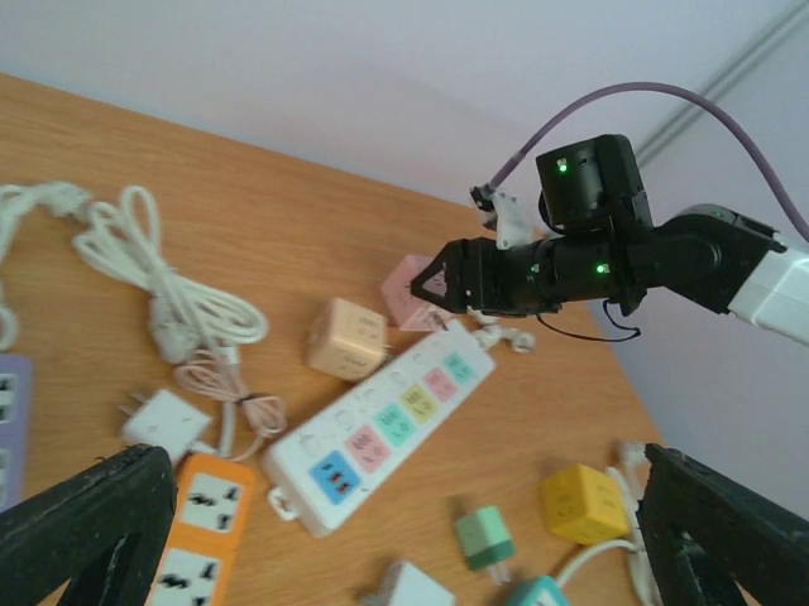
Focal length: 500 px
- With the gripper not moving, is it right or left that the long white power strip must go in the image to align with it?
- Right
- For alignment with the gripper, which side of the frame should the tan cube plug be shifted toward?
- Right
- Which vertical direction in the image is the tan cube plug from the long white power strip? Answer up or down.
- Up
